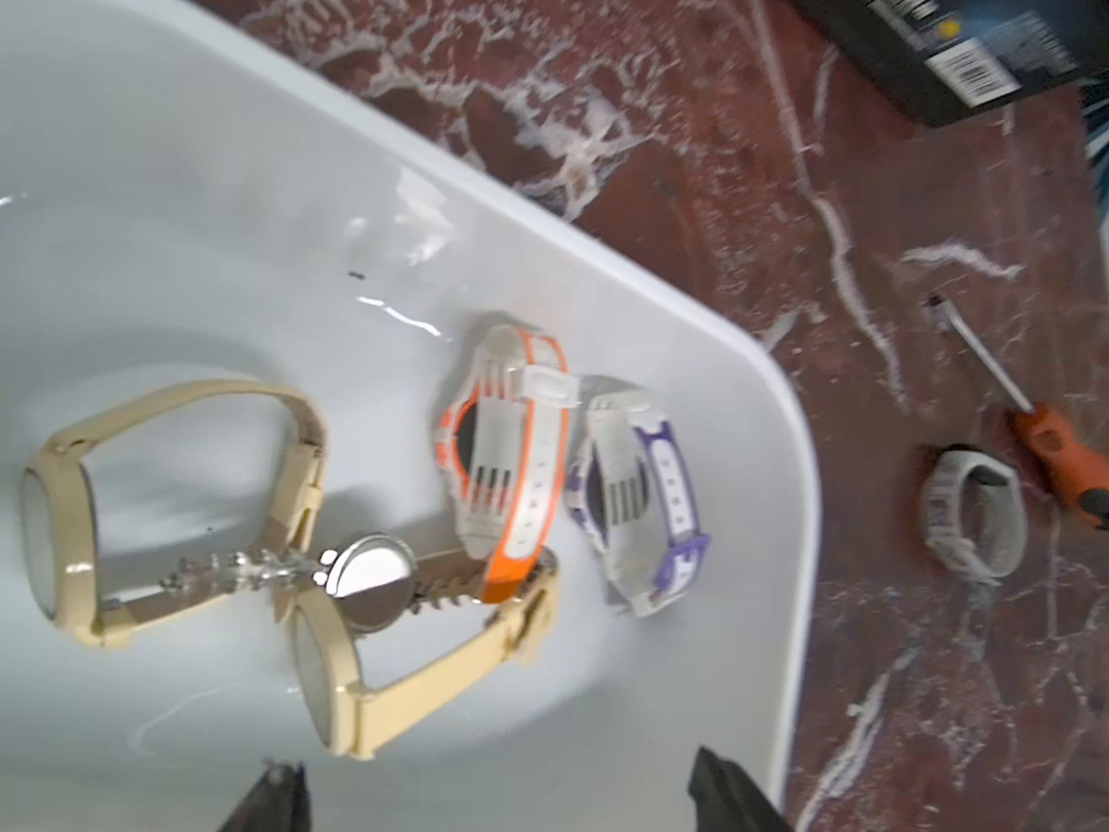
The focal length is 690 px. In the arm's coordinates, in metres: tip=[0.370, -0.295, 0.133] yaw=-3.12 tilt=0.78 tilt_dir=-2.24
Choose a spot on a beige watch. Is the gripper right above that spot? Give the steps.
Beige watch: pixel (338, 688)
Where the gripper would land: (336, 672)
Gap right in the picture ≈ 0.000 m
Gap up in the picture ≈ -0.003 m
Picture right, in the arm's axes = (cos(yaw), sin(yaw)) = (cos(-3.12), sin(-3.12)) = (-1.000, -0.022)
Picture up, in the arm's axes = (-sin(yaw), cos(yaw)) = (0.022, -1.000)
Move = gap right * picture right + gap up * picture up = 0.000 * (-1.000, -0.022) + (-0.003) * (0.022, -1.000) = (0.000, 0.003) m
New position = tip + move = (0.370, -0.295) + (0.000, 0.003) = (0.370, -0.292) m
Length of the move = sqrt(0.000^2 + 0.003^2) = 0.003 m
Lined up (within 0.02 m)? 0.003 < 0.02, so yes
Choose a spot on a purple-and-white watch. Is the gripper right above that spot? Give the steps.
Purple-and-white watch: pixel (639, 502)
Where the gripper would land: (336, 672)
Gap right in the picture ≈ 0.100 m
Gap up in the picture ≈ 0.033 m
Picture right, in the arm's axes = (cos(yaw), sin(yaw)) = (cos(-3.12), sin(-3.12)) = (-1.000, -0.022)
Picture up, in the arm's axes = (-sin(yaw), cos(yaw)) = (0.022, -1.000)
Move = gap right * picture right + gap up * picture up = 0.100 * (-1.000, -0.022) + 0.033 * (0.022, -1.000) = (-0.099, -0.035) m
New position = tip + move = (0.370, -0.295) + (-0.099, -0.035) = (0.271, -0.330) m
Length of the move = sqrt((-0.099)^2 + (-0.035)^2) = 0.105 m
Lined up (within 0.02 m)? 0.105 >= 0.02, so no
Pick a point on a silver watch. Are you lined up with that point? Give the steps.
Silver watch: pixel (366, 585)
Where the gripper would land: (336, 672)
Gap right in the picture ≈ 0.016 m
Gap up in the picture ≈ 0.014 m
Picture right, in the arm's axes = (cos(yaw), sin(yaw)) = (cos(-3.12), sin(-3.12)) = (-1.000, -0.022)
Picture up, in the arm's axes = (-sin(yaw), cos(yaw)) = (0.022, -1.000)
Move = gap right * picture right + gap up * picture up = 0.016 * (-1.000, -0.022) + 0.014 * (0.022, -1.000) = (-0.016, -0.014) m
New position = tip + move = (0.370, -0.295) + (-0.016, -0.014) = (0.354, -0.309) m
Length of the move = sqrt((-0.016)^2 + (-0.014)^2) = 0.021 m
Lined up (within 0.02 m)? 0.021 >= 0.02, so no
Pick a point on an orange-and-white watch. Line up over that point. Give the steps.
Orange-and-white watch: pixel (505, 442)
Where the gripper would land: (336, 672)
Gap right in the picture ≈ 0.051 m
Gap up in the picture ≈ 0.050 m
Picture right, in the arm's axes = (cos(yaw), sin(yaw)) = (cos(-3.12), sin(-3.12)) = (-1.000, -0.022)
Picture up, in the arm's axes = (-sin(yaw), cos(yaw)) = (0.022, -1.000)
Move = gap right * picture right + gap up * picture up = 0.051 * (-1.000, -0.022) + 0.050 * (0.022, -1.000) = (-0.050, -0.051) m
New position = tip + move = (0.370, -0.295) + (-0.050, -0.051) = (0.320, -0.346) m
Length of the move = sqrt((-0.050)^2 + (-0.051)^2) = 0.071 m
Lined up to begin with (within 0.02 m)? 0.071 >= 0.02, so no
